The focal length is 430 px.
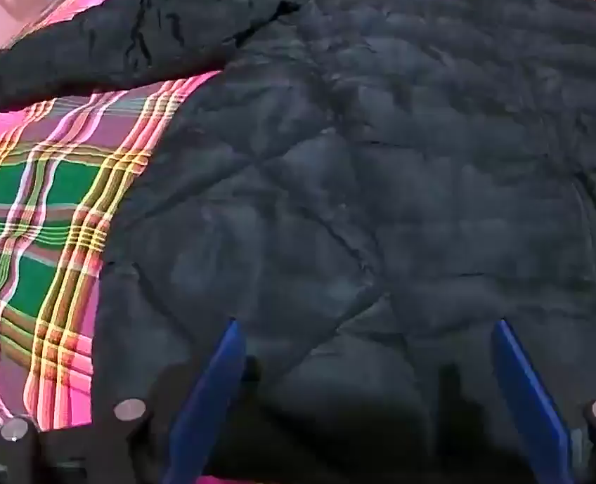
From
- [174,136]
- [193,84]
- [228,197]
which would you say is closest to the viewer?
[228,197]

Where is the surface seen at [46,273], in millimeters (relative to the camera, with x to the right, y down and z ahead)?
(-152, 21, 227)

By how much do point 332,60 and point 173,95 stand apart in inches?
5.15

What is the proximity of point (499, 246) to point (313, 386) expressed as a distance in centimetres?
11.3

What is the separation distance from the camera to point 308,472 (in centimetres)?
14.9

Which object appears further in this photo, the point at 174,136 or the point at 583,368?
the point at 174,136

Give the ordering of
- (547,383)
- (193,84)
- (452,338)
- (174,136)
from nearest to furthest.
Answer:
(547,383) < (452,338) < (174,136) < (193,84)

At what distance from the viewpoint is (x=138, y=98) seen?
0.326 meters

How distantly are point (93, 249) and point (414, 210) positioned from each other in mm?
182

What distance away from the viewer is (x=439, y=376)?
165mm

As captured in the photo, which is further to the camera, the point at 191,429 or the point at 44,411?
the point at 44,411

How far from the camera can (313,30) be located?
0.329 meters

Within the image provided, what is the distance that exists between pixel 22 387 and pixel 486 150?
0.980 feet

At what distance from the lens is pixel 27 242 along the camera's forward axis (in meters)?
0.243

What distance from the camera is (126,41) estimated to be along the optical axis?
350 millimetres

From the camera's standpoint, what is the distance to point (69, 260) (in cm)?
23.1

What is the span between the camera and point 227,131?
9.67 inches

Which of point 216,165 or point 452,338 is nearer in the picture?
point 452,338

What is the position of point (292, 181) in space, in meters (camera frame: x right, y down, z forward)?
(-0.003, -0.032, 0.226)

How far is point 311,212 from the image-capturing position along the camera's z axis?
8.54 inches

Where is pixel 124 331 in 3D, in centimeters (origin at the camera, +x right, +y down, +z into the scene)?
(-7.5, 3.8, 17.1)

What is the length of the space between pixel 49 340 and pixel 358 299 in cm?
16.7

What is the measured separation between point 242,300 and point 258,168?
7.8 cm
